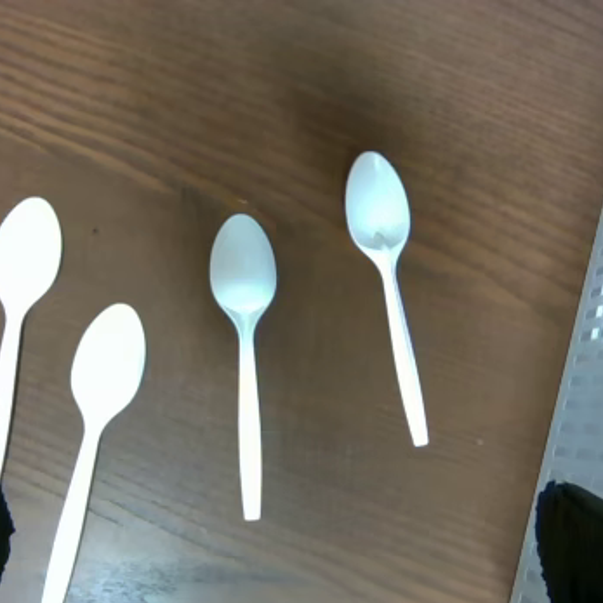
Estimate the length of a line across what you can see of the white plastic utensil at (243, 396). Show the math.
True size ~ 15.8 cm
Edge pixels: (243, 214), (243, 497)
Size in pixels = 497 - 214 = 283 px
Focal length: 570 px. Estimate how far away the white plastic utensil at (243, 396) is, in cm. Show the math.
Distance from the camera = focal length * true size / size in pixels = 570 * 15.8 / 283 = 31.8 cm
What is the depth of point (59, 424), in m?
0.30
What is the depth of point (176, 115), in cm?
33.4
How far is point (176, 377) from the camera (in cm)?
30.9
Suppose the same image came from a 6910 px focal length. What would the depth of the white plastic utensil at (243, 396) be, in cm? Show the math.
Distance from the camera = focal length * true size / size in pixels = 6910 * 15.8 / 283 = 385.8 cm
